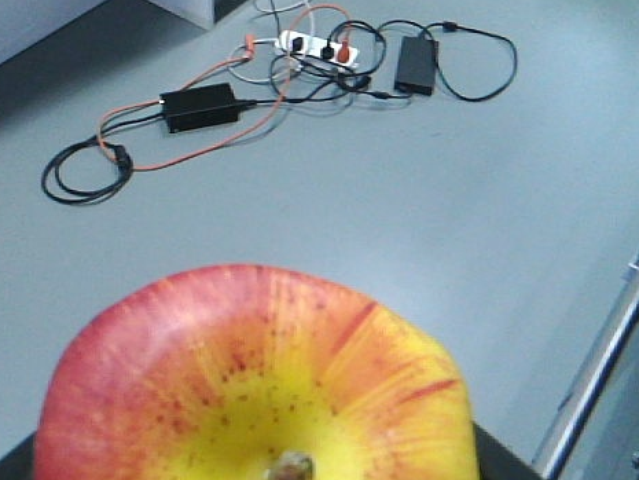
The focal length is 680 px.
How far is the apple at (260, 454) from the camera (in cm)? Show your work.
True size: about 5.7 cm
Opposite edges: (35, 454), (474, 454)
Size in pixels = 474 - 35 = 439 px
Distance from the camera = focal length * true size / size in pixels = 680 * 5.7 / 439 = 8.8 cm
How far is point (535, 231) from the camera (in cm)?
148.9
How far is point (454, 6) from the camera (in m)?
1.98
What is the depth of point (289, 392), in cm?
9.1
